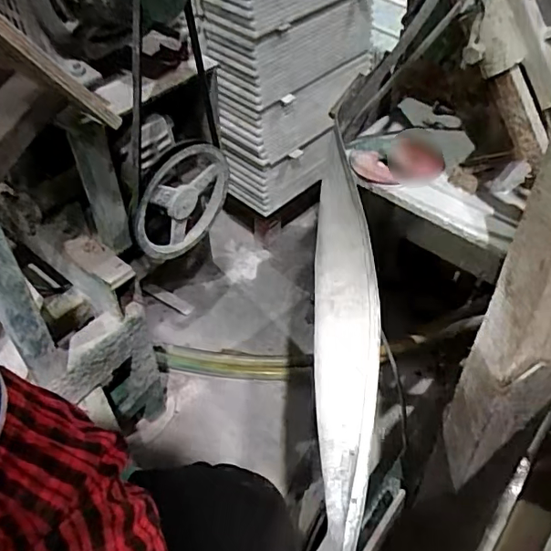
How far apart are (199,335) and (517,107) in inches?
37.07

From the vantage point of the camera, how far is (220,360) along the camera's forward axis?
1.268 meters

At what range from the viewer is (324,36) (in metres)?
1.171

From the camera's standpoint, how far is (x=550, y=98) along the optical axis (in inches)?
22.86

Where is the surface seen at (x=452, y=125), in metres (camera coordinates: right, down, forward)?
(0.275, -0.232, 0.824)

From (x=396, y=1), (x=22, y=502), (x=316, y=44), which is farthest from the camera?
(x=396, y=1)

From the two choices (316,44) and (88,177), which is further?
(316,44)

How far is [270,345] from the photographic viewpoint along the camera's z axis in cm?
134.2

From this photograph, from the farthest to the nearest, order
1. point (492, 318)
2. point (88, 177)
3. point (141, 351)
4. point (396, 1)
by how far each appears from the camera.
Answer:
point (396, 1) → point (141, 351) → point (88, 177) → point (492, 318)

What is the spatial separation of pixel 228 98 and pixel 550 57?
27.68 inches

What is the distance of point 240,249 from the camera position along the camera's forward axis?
1.450 meters

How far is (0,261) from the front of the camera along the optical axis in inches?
24.39

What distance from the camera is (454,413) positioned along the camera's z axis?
72.6 cm

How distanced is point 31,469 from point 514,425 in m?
0.567

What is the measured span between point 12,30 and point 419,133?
1.890ft

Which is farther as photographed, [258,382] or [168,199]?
[258,382]

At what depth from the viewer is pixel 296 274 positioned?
1450mm

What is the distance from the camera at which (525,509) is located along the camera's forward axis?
2.213 ft

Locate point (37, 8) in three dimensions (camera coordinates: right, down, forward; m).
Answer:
(-0.270, -0.303, 0.604)

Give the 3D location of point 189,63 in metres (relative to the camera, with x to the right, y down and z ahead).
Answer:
(-0.125, -0.308, 0.772)

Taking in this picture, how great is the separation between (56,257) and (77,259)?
0.267 feet

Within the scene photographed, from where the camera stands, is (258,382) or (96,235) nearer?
(96,235)

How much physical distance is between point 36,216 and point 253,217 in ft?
2.496
